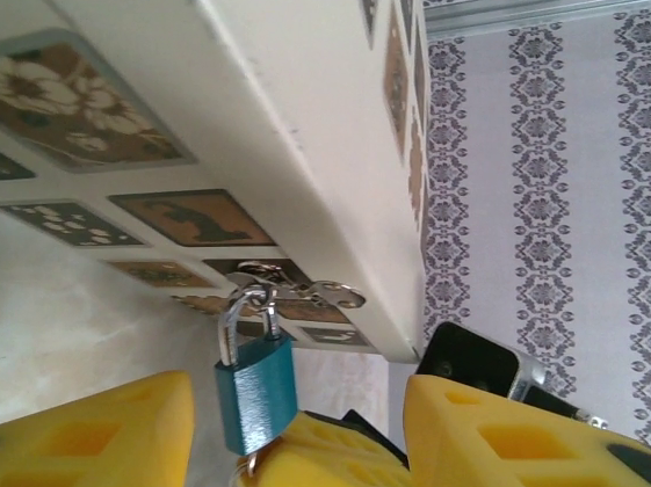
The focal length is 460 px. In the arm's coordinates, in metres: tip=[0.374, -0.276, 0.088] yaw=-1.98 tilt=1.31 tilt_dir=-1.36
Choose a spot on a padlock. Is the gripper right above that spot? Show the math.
Padlock: pixel (254, 376)
Going straight down, the gripper lands at: (34, 373)
Error right in the image ~ 0.020 m
Error up in the image ~ 0.000 m
Image right, in the arm's axes = (cos(yaw), sin(yaw)) = (cos(-1.98), sin(-1.98)) = (-0.398, -0.917)
Image up, in the arm's axes = (-sin(yaw), cos(yaw)) = (0.917, -0.398)
Move = error right * image right + error up * image up = 0.020 * (-0.398, -0.917) + 0.000 * (0.917, -0.398) = (-0.008, -0.018) m
Target = tip + move = (0.374, -0.276) + (-0.008, -0.018) = (0.366, -0.294) m
Distance to move = sqrt((-0.008)**2 + (-0.018)**2) = 0.01970 m
Lined up (within 0.02 m)? 0.01970 < 0.02, so yes
